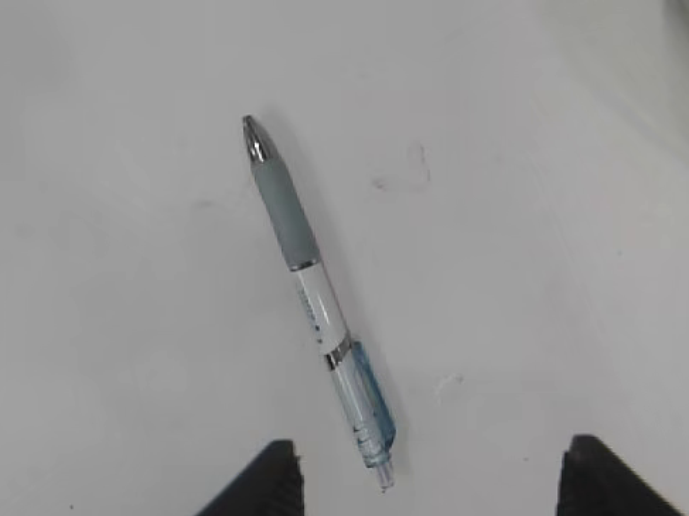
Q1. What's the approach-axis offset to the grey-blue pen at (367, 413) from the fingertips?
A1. 5.1 inches.

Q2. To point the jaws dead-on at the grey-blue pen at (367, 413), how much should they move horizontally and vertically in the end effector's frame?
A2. Left by 0.8 inches, down by 2.9 inches.

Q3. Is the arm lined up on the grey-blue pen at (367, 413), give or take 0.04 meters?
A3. No.

